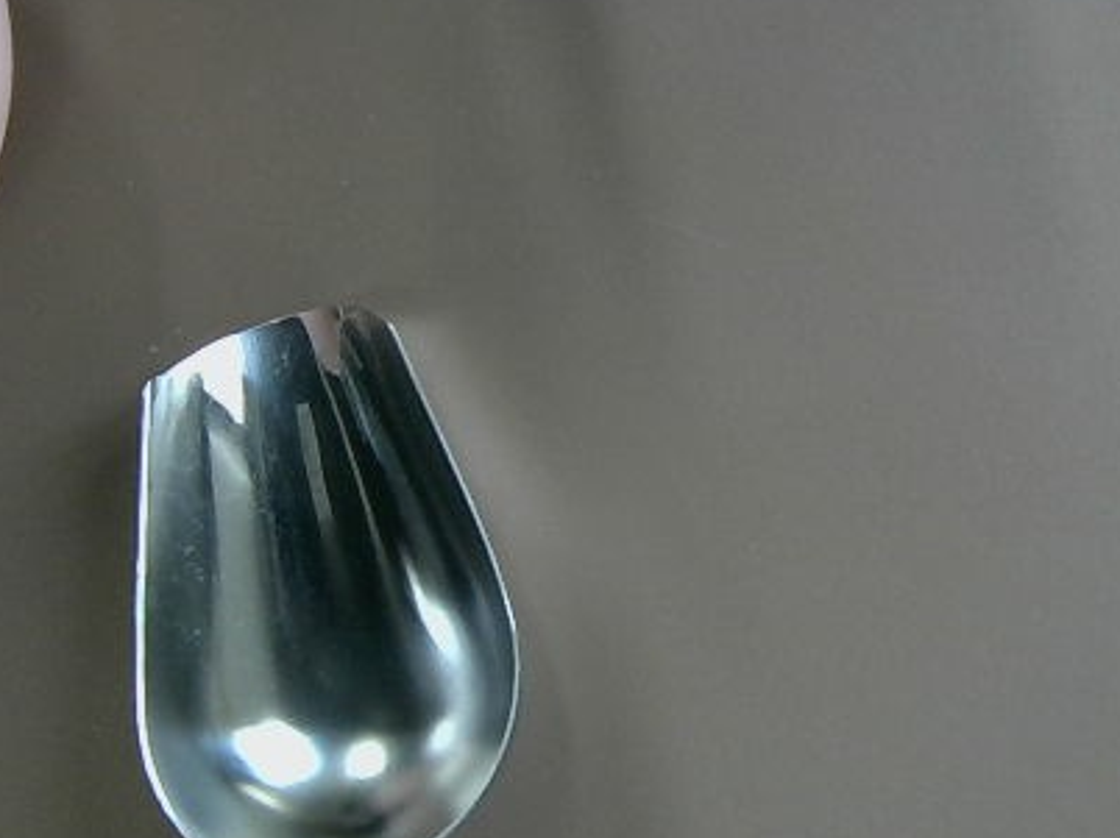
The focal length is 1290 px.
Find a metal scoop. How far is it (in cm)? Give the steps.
Pixel: (327, 627)
Edges: (137, 657), (516, 657)
Apparent size = 516 − 137 = 379 px
Real size ≈ 9.8 cm
Depth = focal length × real size ÷ apparent size = 1290 × 9.8 ÷ 379 = 33.4 cm
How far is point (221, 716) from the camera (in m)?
0.327
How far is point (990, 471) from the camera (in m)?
0.356
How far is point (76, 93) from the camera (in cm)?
36.8
